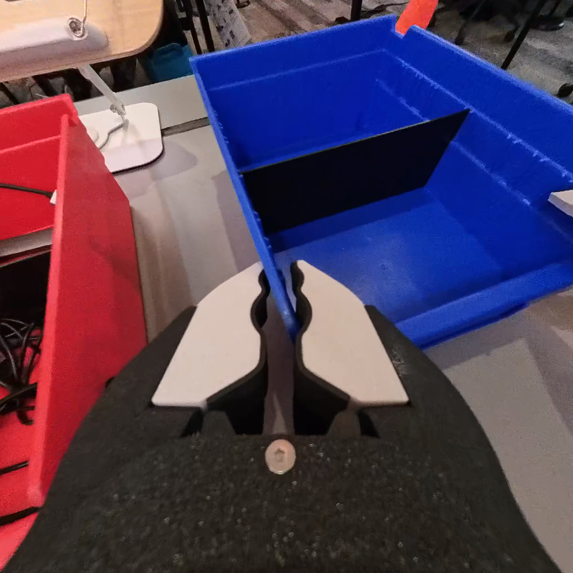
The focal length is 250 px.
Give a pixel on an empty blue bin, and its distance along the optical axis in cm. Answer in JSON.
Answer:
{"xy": [405, 259], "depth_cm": 22.5}

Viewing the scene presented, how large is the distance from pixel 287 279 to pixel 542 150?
201mm

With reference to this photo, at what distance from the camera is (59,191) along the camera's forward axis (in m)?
0.144

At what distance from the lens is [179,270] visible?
237mm

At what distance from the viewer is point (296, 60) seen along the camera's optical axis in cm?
24.6

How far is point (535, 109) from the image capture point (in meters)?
0.168

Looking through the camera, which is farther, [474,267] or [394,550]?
[474,267]

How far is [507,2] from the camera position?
1971mm

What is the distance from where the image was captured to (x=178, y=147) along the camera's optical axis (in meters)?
0.336

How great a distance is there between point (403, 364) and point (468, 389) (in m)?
0.146

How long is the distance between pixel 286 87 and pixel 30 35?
21.3cm

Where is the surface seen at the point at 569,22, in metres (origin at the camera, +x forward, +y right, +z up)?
(1.969, 2.265, 2.114)

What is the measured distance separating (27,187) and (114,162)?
117 mm

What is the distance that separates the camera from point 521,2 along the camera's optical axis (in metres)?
2.098

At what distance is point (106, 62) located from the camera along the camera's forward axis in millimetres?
1156

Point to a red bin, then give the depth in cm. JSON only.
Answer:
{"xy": [90, 275], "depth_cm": 14.5}

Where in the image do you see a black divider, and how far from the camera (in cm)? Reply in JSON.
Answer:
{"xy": [350, 169], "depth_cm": 21.1}

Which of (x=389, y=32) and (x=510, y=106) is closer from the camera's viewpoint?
(x=510, y=106)

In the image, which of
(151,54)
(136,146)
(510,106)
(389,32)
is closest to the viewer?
(510,106)

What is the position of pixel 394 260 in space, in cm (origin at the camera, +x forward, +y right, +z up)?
(22.5, 9.8, 2.4)
